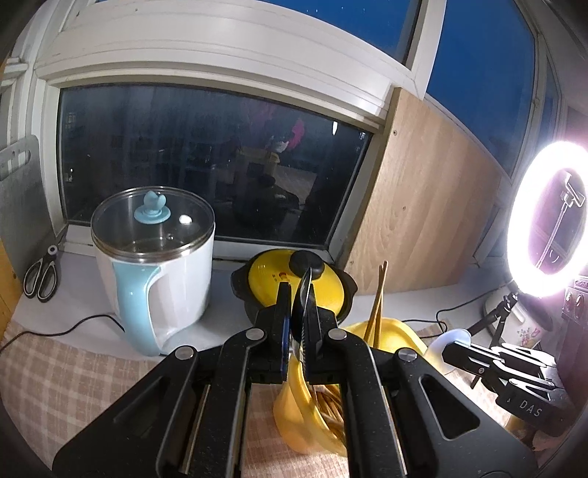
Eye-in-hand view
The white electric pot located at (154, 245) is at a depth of 199 mm.
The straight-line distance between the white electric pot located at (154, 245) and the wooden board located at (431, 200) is 487 mm.
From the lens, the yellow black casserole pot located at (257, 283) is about 294 mm away.
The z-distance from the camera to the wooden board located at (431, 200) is 412 mm.
